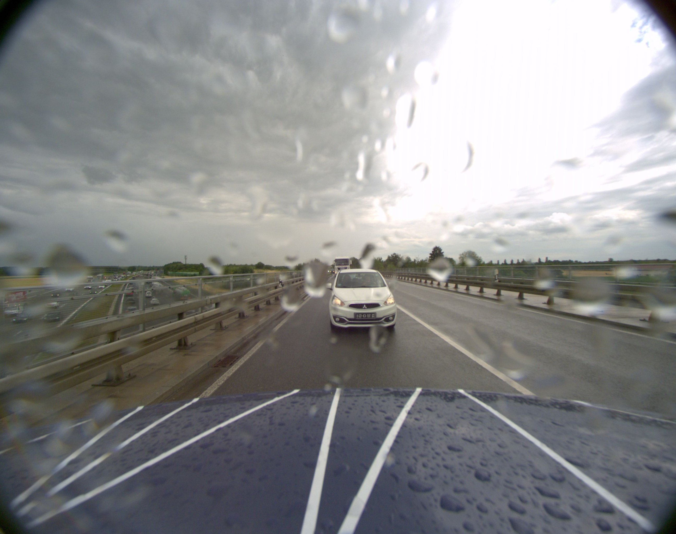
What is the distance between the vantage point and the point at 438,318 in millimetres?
7399

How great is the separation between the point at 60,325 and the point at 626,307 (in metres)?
62.4

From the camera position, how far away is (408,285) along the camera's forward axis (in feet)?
65.5

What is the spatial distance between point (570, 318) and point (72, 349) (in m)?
10.2

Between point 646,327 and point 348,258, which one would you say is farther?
point 348,258

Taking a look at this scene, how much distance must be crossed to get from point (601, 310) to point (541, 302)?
1.88 m

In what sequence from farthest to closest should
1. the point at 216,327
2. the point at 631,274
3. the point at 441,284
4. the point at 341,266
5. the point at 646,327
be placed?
the point at 341,266 > the point at 441,284 > the point at 631,274 > the point at 646,327 > the point at 216,327

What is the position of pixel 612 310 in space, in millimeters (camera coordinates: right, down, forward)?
(6930, 1041, 6028)

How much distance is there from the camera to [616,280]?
893 cm

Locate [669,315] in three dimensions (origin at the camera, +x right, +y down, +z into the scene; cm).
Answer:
(691, 96, 497)

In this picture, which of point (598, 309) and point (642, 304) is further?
point (598, 309)

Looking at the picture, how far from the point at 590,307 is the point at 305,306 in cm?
929

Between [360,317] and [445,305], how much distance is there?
18.6 ft

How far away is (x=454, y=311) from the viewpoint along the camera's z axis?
850 cm

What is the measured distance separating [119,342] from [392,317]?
16.4 feet

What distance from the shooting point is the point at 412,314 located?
8.09m

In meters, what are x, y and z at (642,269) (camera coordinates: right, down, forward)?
(10.44, 0.01, 8.16)

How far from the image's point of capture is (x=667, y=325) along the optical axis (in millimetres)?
5636

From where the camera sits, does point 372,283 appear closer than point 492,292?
Yes

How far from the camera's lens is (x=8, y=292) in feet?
171

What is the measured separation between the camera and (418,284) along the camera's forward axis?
1977 centimetres

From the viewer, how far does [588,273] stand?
395 inches

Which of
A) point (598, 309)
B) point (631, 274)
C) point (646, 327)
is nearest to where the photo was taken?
point (646, 327)
